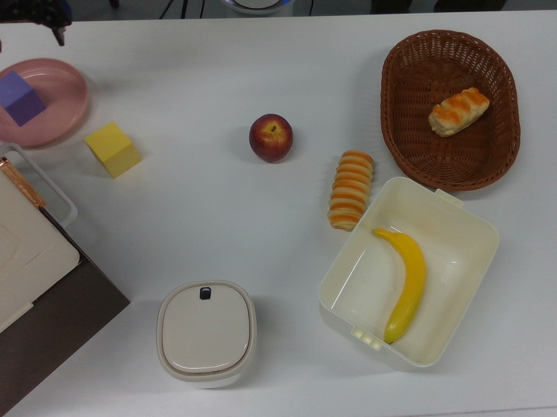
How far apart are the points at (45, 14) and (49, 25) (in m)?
0.015
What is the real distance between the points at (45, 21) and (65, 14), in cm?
3.0
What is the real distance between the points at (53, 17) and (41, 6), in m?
0.021
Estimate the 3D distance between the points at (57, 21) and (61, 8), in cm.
3.6
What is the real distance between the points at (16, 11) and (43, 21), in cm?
3.7
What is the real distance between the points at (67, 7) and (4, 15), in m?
0.082
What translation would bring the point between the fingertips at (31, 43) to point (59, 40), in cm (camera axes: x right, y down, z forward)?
4.7, -0.1, -0.9
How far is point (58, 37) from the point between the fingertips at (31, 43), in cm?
5.2
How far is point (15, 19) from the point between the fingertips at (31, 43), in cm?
6.5
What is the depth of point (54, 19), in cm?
74.4
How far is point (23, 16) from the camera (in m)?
0.709
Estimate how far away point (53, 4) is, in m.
0.706
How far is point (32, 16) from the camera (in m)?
0.713
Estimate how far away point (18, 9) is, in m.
0.695
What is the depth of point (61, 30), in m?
0.761
